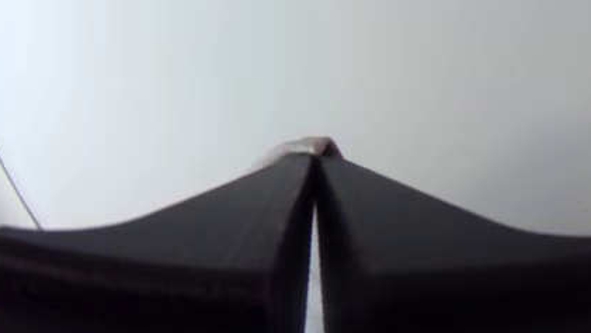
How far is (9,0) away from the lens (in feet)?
2.671

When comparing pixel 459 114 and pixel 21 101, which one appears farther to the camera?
pixel 21 101

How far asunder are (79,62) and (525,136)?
0.727 m

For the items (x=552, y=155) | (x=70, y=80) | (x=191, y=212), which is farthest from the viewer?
(x=70, y=80)

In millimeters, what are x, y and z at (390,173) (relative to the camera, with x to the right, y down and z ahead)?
(127, 12, 645)

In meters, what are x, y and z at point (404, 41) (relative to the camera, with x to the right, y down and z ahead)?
(0.128, -0.143, 0.539)

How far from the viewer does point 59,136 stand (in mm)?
929

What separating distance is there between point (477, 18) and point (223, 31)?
1.099 ft

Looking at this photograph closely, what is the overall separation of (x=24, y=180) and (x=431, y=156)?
1001mm

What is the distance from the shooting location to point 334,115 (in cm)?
63.0

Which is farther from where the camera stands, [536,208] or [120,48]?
[120,48]

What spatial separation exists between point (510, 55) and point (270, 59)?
30.6cm

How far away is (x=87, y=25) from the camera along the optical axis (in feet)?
2.429

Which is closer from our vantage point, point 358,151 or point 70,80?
point 358,151

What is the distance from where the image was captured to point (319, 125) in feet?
2.129

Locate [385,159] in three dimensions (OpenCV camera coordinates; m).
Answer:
(0.118, -0.008, 0.636)

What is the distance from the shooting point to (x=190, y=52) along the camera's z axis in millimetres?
675

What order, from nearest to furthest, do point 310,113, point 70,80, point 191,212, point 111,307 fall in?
point 111,307 < point 191,212 < point 310,113 < point 70,80

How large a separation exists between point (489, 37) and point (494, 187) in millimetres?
204

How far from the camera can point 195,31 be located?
652mm

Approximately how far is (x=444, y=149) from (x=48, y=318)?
592 millimetres

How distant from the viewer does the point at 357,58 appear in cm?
57.5

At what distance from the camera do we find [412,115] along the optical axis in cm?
58.7
